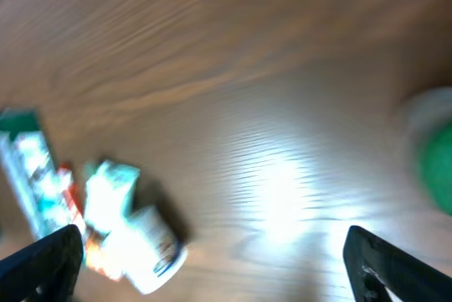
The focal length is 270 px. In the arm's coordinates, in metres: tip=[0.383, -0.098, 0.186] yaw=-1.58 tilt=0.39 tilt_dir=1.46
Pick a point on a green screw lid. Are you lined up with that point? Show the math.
Green screw lid: at (451, 152)
Spot straight below the gripper: (288, 114)
Gap right in the picture ≈ 0.100 m
Gap up in the picture ≈ 0.010 m, ignoring height (the point only appears below the landing spot because of the viewpoint)
Picture right, in the arm's axes = (cos(yaw), sin(yaw)) = (cos(-1.58), sin(-1.58)) = (-0.009, -1.000)
Picture up, in the arm's axes = (-sin(yaw), cos(yaw)) = (1.000, -0.009)
Move = gap right · picture right + gap up · picture up = 0.100 · (-0.009, -1.000) + 0.010 · (1.000, -0.009) = (0.009, -0.100) m
Target = tip + move = (0.383, -0.098) + (0.009, -0.100) = (0.392, -0.198) m
Length of the move = √(0.009² + (-0.100)²) = 0.100 m
Lined up (within 0.02 m)? 0.100 ≥ 0.02, so no
